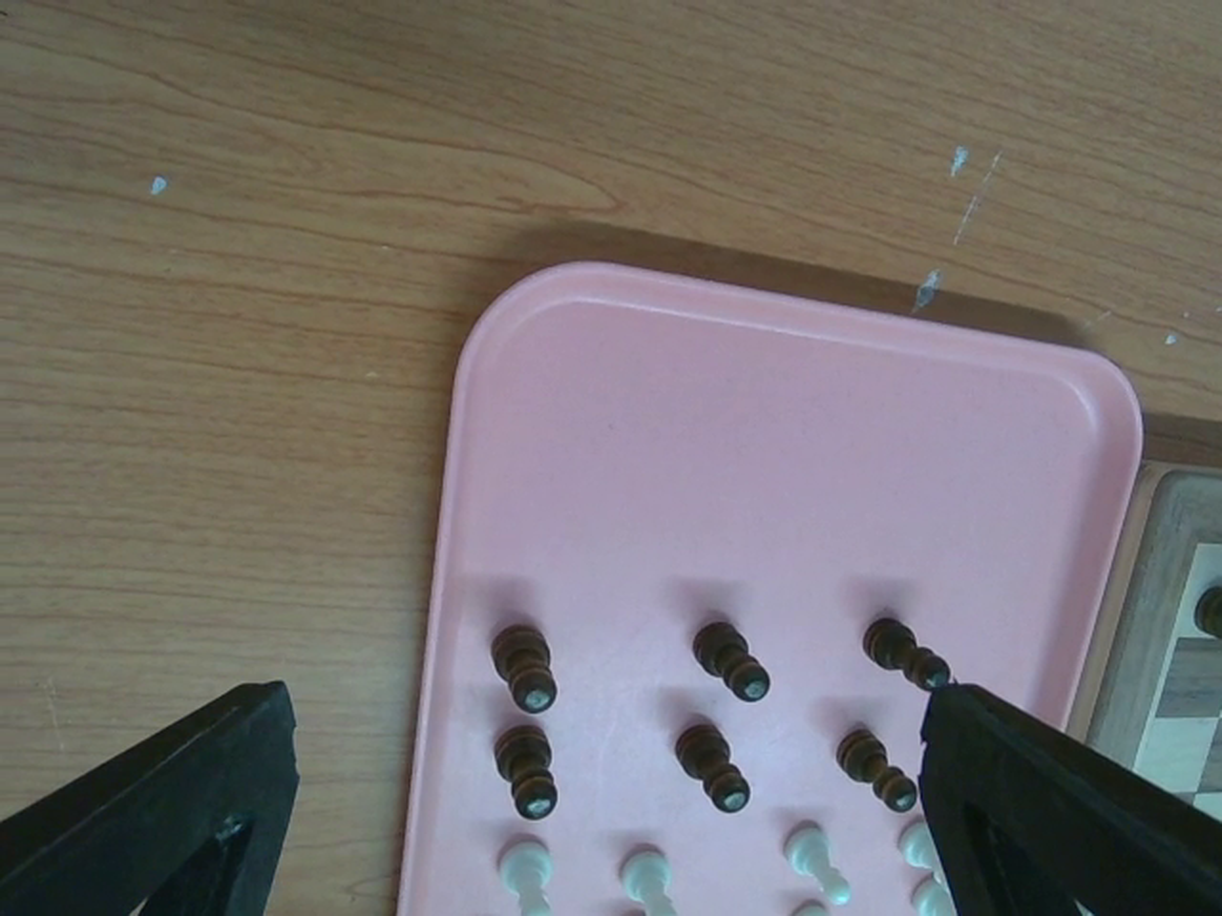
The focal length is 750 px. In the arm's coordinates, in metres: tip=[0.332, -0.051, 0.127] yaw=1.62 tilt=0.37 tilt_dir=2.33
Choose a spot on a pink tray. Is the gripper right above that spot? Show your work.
Pink tray: at (680, 453)
Spot straight below the gripper: (493, 511)
Gap right in the picture ≈ 0.054 m
Gap up in the picture ≈ 0.013 m
Picture right, in the arm's axes = (cos(yaw), sin(yaw)) = (cos(1.62), sin(1.62)) = (-0.049, 0.999)
Picture up, in the arm's axes = (-sin(yaw), cos(yaw)) = (-0.999, -0.049)
Move = gap right * picture right + gap up * picture up = 0.054 * (-0.049, 0.999) + 0.013 * (-0.999, -0.049) = (-0.016, 0.053) m
New position = tip + move = (0.332, -0.051) + (-0.016, 0.053) = (0.316, 0.002) m
Length of the move = sqrt((-0.016)^2 + 0.053^2) = 0.055 m
Lined up (within 0.02 m)? 0.055 >= 0.02, so no
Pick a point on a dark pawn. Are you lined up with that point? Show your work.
Dark pawn: at (722, 657)
Spot straight below the gripper: (493, 511)
Gap right in the picture ≈ 0.063 m
Gap up in the picture ≈ -0.045 m
Picture right, in the arm's axes = (cos(yaw), sin(yaw)) = (cos(1.62), sin(1.62)) = (-0.049, 0.999)
Picture up, in the arm's axes = (-sin(yaw), cos(yaw)) = (-0.999, -0.049)
Move = gap right * picture right + gap up * picture up = 0.063 * (-0.049, 0.999) + (-0.045) * (-0.999, -0.049) = (0.042, 0.065) m
New position = tip + move = (0.332, -0.051) + (0.042, 0.065) = (0.374, 0.014) m
Length of the move = sqrt(0.042^2 + 0.065^2) = 0.077 m
Lined up (within 0.02 m)? 0.077 >= 0.02, so no
